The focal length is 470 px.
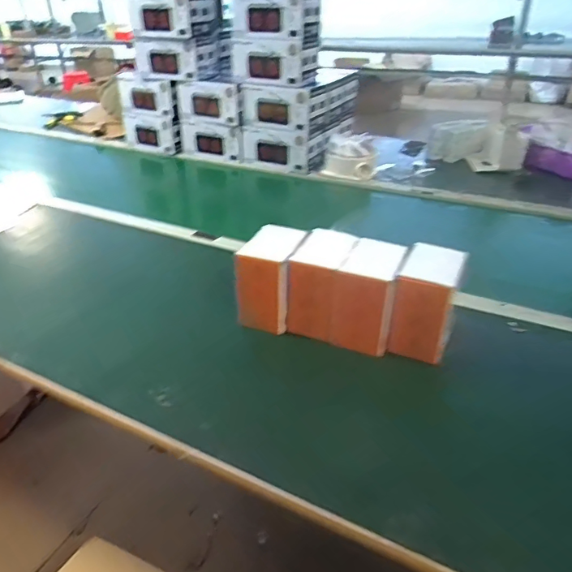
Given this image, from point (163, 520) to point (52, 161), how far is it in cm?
115.5

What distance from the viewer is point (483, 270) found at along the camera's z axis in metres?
1.167

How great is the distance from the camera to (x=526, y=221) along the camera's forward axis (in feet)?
3.288

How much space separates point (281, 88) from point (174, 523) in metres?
1.069

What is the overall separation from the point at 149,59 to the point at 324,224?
63.3cm

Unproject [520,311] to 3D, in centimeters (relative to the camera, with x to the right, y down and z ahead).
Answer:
(32.9, 3.5, 67.8)

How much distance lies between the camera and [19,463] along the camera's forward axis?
1.283 m

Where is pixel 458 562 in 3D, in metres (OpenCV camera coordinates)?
(0.236, 0.381, 0.666)

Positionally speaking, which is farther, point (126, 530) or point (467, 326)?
point (126, 530)

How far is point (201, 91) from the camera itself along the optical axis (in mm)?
1202

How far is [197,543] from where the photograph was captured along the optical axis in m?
1.094

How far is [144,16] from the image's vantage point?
1155 mm

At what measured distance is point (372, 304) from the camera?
572 mm

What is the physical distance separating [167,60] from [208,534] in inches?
46.48

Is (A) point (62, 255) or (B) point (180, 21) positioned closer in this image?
(A) point (62, 255)

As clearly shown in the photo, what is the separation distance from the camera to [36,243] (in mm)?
932

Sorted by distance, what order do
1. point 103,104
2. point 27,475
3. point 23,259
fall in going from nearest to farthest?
point 23,259, point 27,475, point 103,104

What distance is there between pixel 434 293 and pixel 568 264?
0.661 m

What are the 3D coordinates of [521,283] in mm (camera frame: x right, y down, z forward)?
(553, -6, 1136)

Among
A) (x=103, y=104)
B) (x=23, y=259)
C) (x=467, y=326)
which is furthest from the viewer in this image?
(x=103, y=104)

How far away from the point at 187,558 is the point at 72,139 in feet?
4.119

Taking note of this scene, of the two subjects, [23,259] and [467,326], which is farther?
[23,259]

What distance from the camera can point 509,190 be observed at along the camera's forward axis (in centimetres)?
116.5
